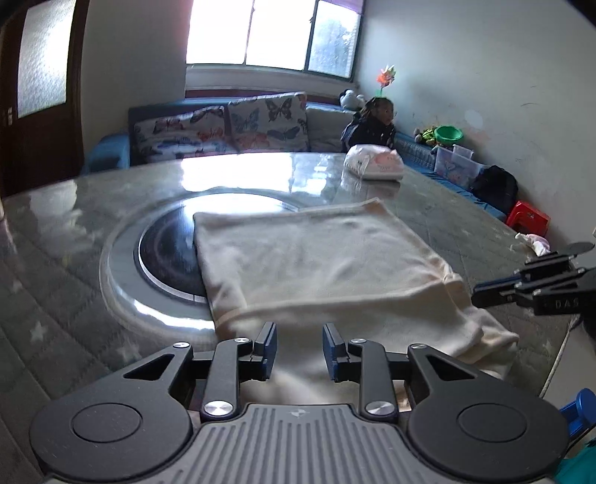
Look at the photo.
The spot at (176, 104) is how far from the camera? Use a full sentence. Seen from the camera, the spot at (176, 104) lies at a depth of 1.50 m.
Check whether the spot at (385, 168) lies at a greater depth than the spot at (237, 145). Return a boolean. false
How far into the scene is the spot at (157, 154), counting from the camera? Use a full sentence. The spot at (157, 154) lies at roughly 1.36 m from the camera.
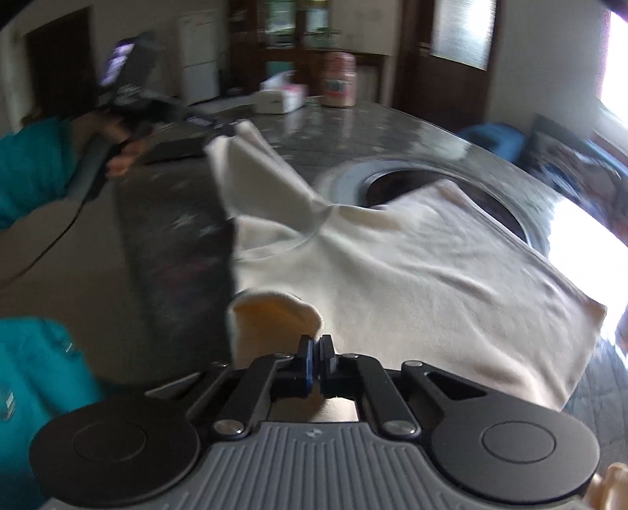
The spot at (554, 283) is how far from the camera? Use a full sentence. Seen from the camera, the spot at (554, 283) lies at a depth of 0.24 m.
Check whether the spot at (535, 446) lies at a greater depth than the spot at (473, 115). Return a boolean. false
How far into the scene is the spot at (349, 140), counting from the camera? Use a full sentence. The spot at (349, 140) lies at roughly 0.48 m from the camera.
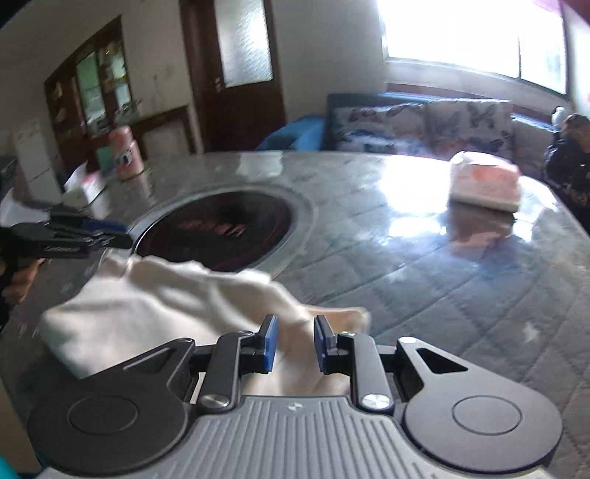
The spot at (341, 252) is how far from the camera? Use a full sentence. Seen from the camera, the spot at (341, 252) lies at a depth of 0.29 m.
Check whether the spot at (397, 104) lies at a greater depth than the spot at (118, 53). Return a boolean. false
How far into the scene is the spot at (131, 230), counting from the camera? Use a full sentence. The spot at (131, 230) lies at roughly 0.40 m from the camera.
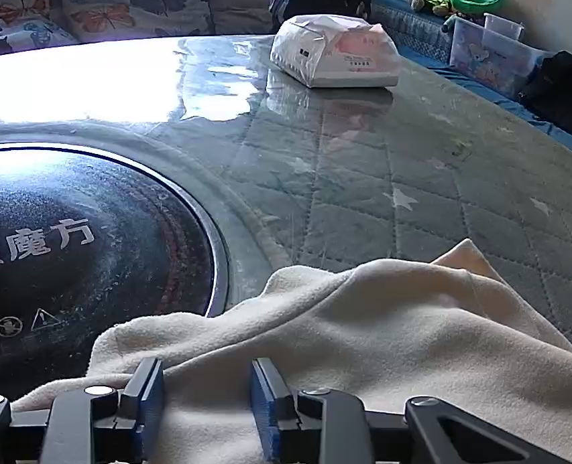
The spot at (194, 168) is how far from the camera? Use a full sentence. Seen from the camera, the spot at (194, 168) lies at a depth of 0.32 m.
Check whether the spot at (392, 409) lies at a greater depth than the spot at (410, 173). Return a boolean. false
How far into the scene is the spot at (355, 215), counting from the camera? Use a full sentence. The spot at (355, 215) lies at roughly 0.30 m from the camera.
